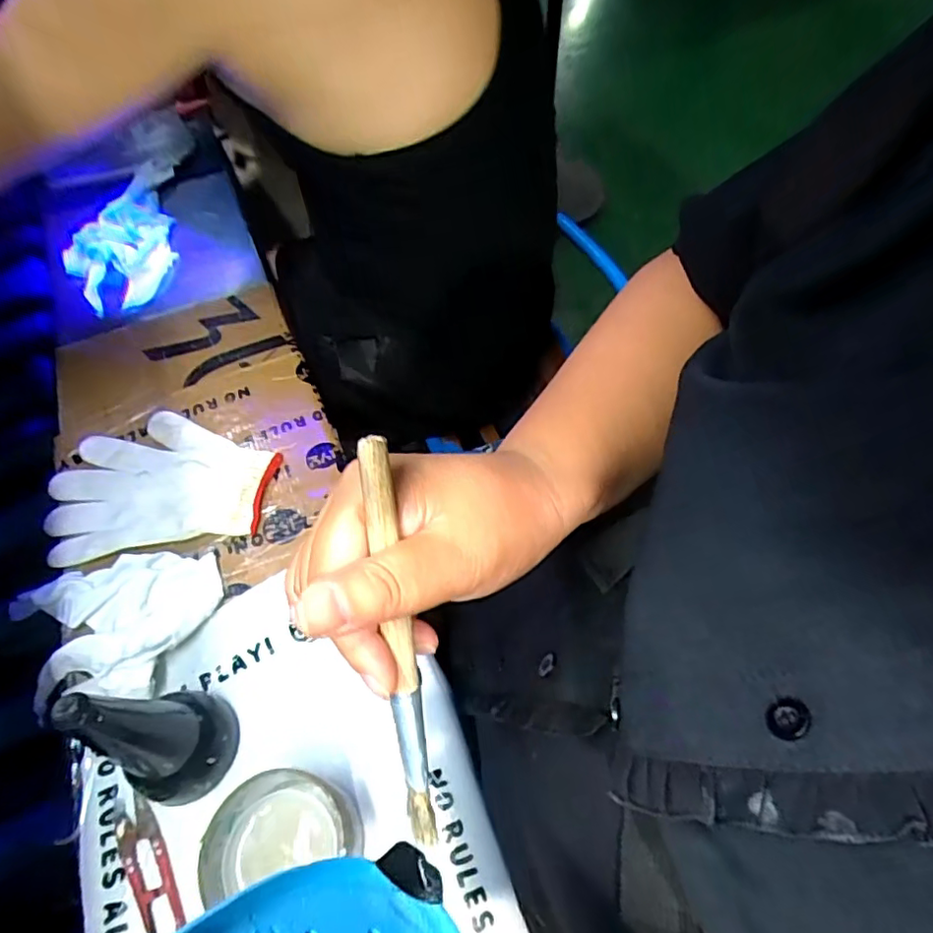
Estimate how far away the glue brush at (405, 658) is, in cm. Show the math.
Edges: (370, 436), (425, 845)
Real size parallel to the image plane ≈ 14.6 cm
Size in the image = √((425 − 370)² + (845 − 436)²) = 413 px
Focal length ≈ 590 px
Depth = focal length × real size / size in the image = 590 × 14.6 / 413 = 20.9 cm
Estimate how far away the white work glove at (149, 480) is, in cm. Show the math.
Edges: (52, 498), (280, 455)
Real size parallel to the image plane ≈ 20.6 cm
Size in the image = √((280 − 52)² + (498 − 455)²) = 232 px
Depth = focal length × real size / size in the image = 590 × 20.6 / 232 = 52.4 cm
